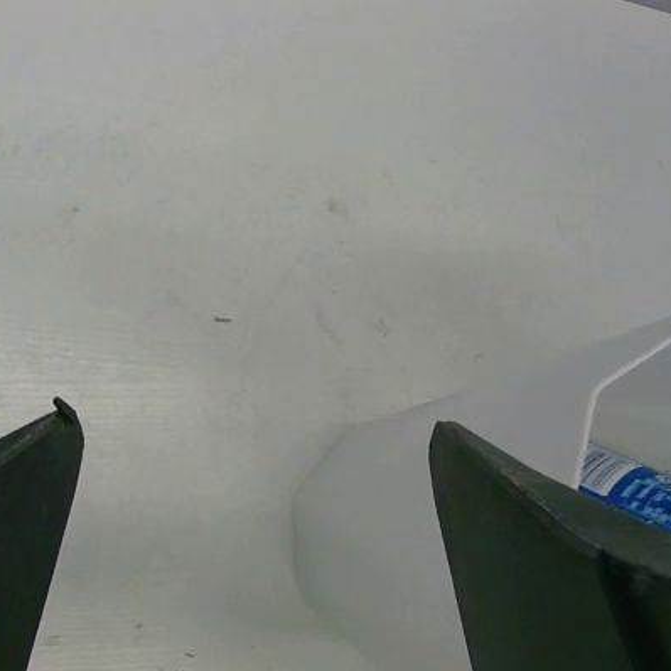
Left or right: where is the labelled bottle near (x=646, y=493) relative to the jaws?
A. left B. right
B.
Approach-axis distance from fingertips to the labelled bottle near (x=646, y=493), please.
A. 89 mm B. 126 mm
A.
